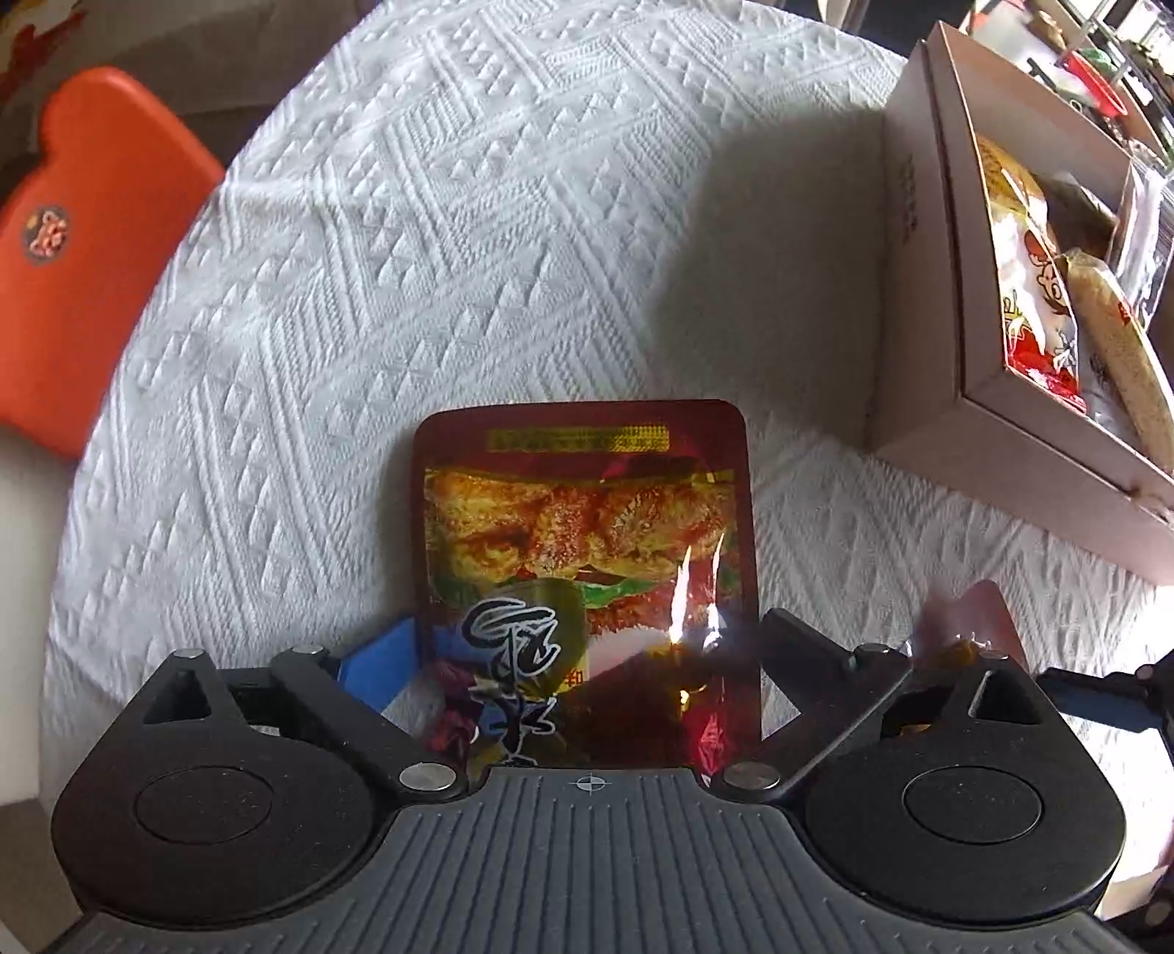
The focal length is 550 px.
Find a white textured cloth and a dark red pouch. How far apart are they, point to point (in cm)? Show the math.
White textured cloth: at (499, 200), depth ≈ 18.3 cm
Dark red pouch: at (585, 541), depth ≈ 13.9 cm
Gap across the image ≈ 12.4 cm
Depth gap = 18.3 - 13.9 = 4.4 cm
Total distance = √(gap across the image² + depth gap²) = √(12.4² + 4.4²) = 13.2 cm
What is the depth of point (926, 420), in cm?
12.8
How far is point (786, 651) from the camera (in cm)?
11.8
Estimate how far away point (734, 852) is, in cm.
4.8
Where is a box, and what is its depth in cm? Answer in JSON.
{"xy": [955, 419], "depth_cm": 12.0}
